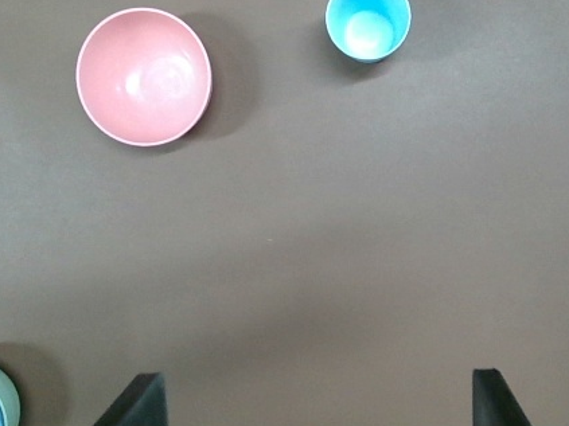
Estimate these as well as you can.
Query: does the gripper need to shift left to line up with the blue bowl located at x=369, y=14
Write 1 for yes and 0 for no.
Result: 0
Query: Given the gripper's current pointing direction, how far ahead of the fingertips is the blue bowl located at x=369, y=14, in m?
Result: approx. 0.390 metres
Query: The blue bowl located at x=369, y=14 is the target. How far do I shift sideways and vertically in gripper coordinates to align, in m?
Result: right 0.028 metres and up 0.193 metres
